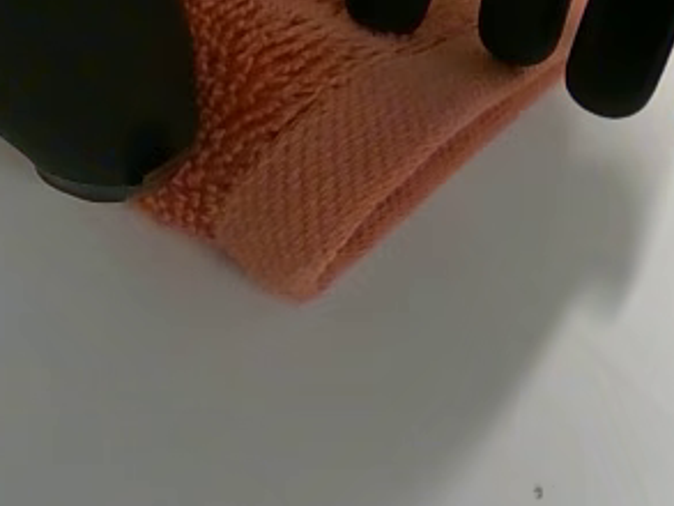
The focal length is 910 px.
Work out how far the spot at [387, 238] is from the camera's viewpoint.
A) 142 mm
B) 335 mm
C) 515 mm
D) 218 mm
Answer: A) 142 mm
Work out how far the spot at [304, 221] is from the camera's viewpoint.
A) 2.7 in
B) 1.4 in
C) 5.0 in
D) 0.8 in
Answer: C) 5.0 in
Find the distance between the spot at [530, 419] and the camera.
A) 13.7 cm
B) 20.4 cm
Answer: A) 13.7 cm
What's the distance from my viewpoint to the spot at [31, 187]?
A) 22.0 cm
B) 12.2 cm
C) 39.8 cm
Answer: B) 12.2 cm
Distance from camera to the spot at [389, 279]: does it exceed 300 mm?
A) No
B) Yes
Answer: A) No
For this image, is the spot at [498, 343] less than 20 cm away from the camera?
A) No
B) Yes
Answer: B) Yes
